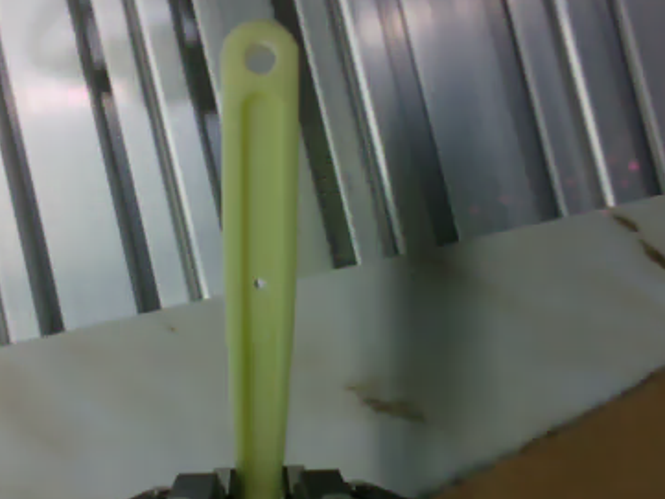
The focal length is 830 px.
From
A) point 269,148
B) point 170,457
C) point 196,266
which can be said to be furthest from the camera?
point 196,266

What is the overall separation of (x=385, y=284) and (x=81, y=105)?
139 millimetres

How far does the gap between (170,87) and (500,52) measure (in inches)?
5.07

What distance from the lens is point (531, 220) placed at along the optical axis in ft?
1.06

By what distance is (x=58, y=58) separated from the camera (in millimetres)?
325

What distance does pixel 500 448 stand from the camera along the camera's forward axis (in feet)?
1.04

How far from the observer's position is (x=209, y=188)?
0.32 meters

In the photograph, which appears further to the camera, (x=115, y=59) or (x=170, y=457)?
(x=115, y=59)

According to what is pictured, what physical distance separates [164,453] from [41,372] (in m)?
0.06

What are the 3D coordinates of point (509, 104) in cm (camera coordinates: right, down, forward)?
(6.8, -5.6, 32.6)

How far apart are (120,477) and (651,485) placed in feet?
0.63

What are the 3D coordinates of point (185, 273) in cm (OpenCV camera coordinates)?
(-5.8, 0.9, 32.2)

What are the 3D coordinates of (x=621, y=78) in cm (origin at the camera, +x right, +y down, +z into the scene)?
(10.9, -6.5, 32.7)

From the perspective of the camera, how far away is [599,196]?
32.5cm

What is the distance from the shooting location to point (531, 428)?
1.037ft

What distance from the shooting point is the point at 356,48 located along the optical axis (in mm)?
327

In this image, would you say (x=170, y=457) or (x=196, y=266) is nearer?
(x=170, y=457)

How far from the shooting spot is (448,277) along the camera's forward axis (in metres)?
0.32

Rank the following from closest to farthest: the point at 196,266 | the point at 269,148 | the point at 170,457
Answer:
the point at 269,148, the point at 170,457, the point at 196,266

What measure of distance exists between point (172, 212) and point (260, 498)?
0.18 metres

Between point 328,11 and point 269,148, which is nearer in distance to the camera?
point 269,148

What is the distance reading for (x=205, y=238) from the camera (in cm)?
32.3

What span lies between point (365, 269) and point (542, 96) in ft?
0.31
